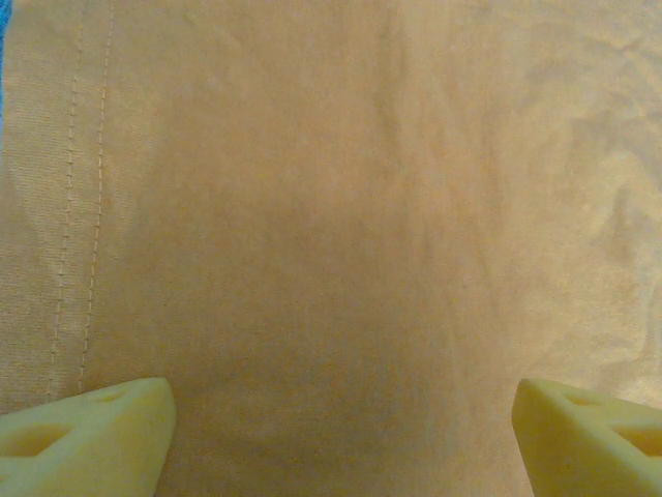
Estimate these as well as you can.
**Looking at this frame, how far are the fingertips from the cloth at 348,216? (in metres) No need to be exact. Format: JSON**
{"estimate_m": 0.05}

